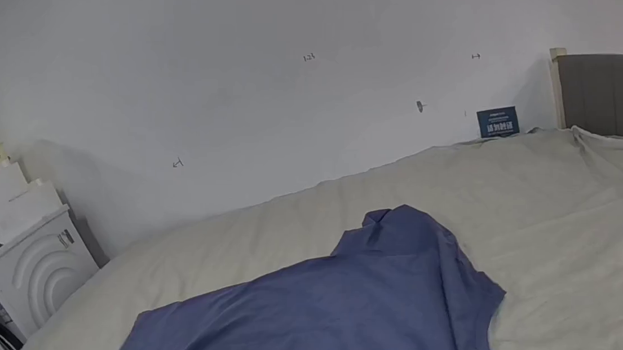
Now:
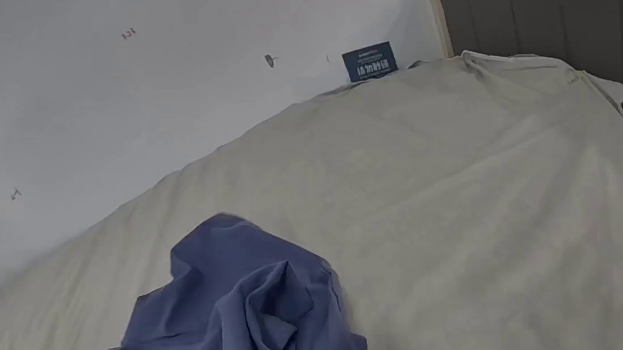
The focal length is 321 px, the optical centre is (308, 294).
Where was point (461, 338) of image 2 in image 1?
[554, 293]
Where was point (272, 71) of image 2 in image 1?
[419, 115]
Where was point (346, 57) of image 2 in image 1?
[480, 115]
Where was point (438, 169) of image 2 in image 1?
[547, 213]
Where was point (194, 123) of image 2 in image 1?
[350, 144]
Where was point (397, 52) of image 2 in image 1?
[520, 117]
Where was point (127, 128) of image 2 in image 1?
[293, 134]
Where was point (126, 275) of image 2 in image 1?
[316, 241]
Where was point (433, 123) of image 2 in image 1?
[546, 183]
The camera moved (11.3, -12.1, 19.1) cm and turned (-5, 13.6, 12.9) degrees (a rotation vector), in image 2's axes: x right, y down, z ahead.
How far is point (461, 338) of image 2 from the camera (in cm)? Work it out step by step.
Match in image 1: (554, 293)
Lens distortion: too large to triangulate
Depth ≈ 19.8 cm
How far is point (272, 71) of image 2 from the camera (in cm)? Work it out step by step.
Match in image 1: (419, 115)
Lens distortion: too large to triangulate
Depth ≈ 82.0 cm
